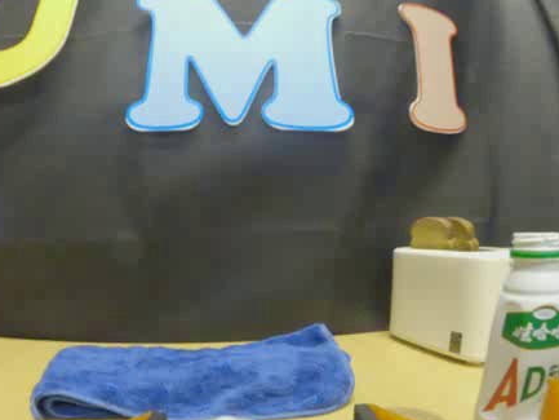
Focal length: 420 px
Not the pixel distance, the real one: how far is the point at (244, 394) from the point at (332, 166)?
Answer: Roughly 48.6 centimetres.
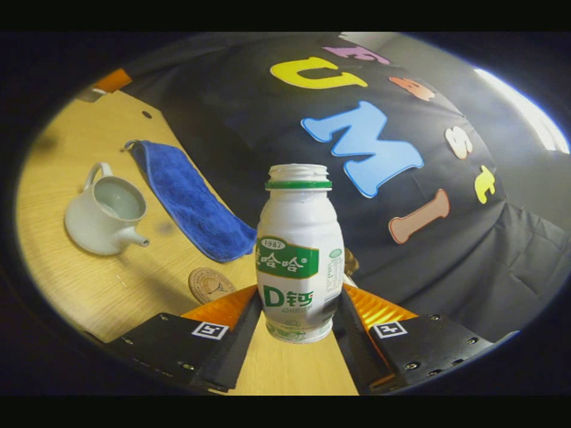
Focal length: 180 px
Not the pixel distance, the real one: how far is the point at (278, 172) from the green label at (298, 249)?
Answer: Roughly 5.2 centimetres.
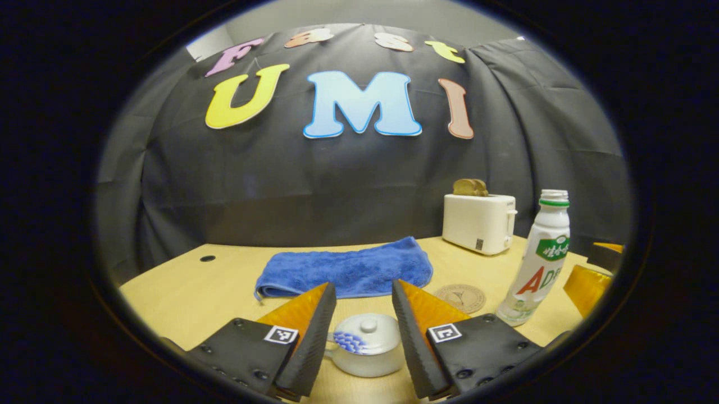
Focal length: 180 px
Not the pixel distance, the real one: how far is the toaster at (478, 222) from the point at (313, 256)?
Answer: Roughly 44.6 centimetres.
